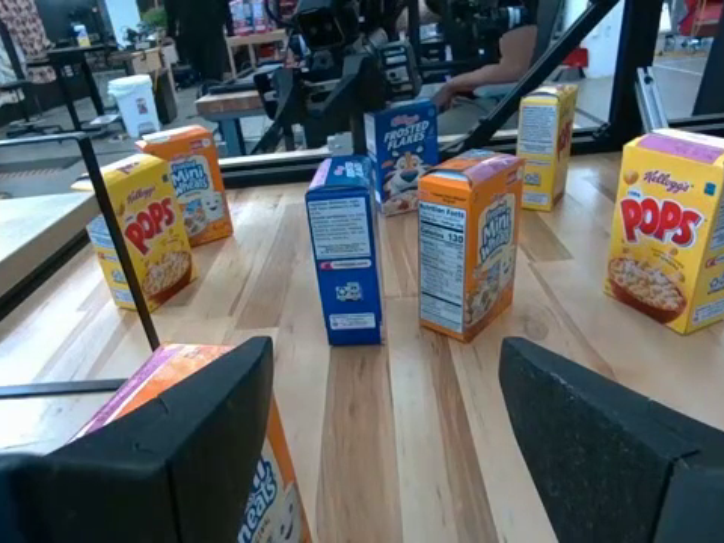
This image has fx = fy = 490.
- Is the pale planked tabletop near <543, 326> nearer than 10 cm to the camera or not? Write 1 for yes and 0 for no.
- 0
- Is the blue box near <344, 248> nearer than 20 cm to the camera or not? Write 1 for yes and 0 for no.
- 0
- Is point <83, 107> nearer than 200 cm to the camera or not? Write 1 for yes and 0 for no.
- 0
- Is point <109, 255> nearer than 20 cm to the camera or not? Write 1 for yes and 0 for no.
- 0
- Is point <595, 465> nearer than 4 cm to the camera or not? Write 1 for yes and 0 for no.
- 0
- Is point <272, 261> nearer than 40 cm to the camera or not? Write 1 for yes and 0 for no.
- 0
